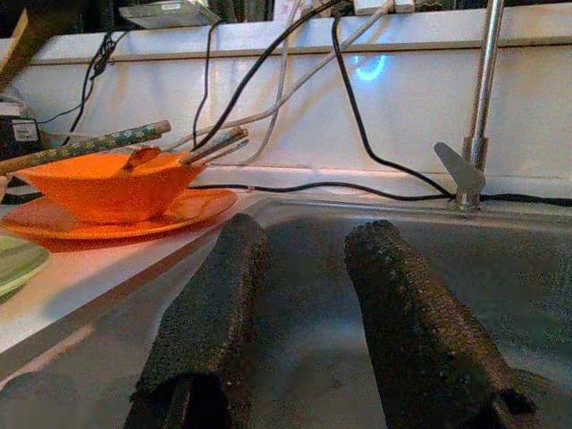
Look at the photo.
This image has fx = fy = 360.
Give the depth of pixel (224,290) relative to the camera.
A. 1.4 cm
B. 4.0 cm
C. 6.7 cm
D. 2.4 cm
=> C
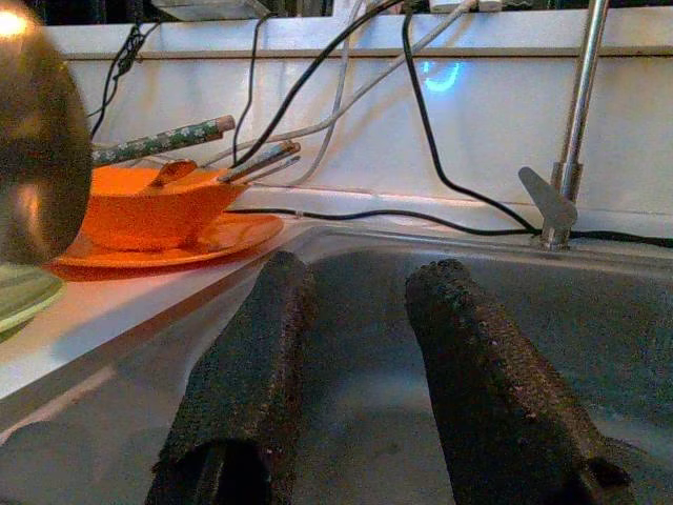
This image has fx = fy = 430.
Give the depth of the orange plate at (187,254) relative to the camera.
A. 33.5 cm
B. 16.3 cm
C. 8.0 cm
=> A
